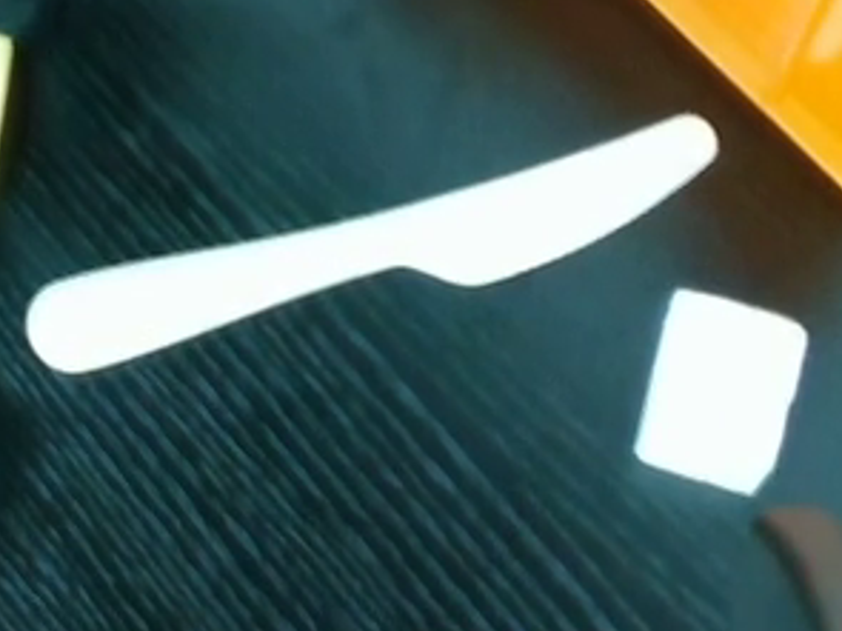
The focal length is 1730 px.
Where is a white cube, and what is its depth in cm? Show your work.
Position in the image: (720, 384)
Edge pixels: (696, 480), (744, 304)
Size in pixels = √((744 - 696)² + (480 - 304)²) = 182 px
Physical size ≈ 4.2 cm
Depth = focal length · physical size / size in pixels = 1730 · 4.2 / 182 = 39.9 cm
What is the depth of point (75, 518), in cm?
41.1
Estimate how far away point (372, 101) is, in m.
0.44
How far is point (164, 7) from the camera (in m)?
0.46
